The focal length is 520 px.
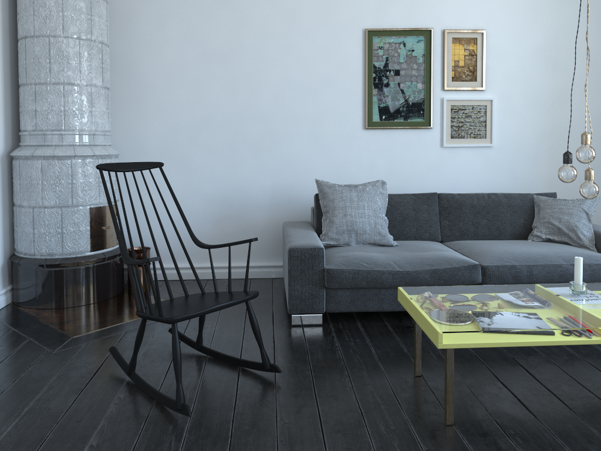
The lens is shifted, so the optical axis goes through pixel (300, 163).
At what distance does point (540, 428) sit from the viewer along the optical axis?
1.99m

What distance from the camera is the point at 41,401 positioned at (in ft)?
7.26

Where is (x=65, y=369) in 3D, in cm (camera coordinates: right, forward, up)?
(-115, 253, -101)

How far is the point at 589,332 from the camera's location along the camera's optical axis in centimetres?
201

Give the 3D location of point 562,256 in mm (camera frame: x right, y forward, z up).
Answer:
(1649, 3252, -585)

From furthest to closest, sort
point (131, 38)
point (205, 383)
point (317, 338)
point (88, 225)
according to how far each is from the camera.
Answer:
point (131, 38), point (88, 225), point (317, 338), point (205, 383)

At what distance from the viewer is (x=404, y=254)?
3350 mm

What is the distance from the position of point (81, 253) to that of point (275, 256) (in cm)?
148

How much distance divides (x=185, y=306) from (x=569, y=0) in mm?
3945

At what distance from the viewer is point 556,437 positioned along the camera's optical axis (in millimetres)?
1938

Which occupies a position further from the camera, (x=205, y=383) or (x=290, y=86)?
(x=290, y=86)

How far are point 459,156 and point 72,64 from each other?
3.04m

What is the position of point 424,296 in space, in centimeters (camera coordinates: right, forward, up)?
(261, 1091, -279)

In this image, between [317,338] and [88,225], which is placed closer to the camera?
[317,338]

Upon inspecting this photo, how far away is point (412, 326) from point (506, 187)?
181cm

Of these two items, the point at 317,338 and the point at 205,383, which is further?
the point at 317,338

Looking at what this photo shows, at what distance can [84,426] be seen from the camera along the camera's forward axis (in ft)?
6.63

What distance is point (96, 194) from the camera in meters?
3.59

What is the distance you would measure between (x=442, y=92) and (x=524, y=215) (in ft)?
3.84

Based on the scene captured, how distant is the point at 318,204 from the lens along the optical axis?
12.7 feet

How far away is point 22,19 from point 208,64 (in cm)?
133

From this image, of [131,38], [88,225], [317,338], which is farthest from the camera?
[131,38]

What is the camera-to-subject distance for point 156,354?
2.70 meters
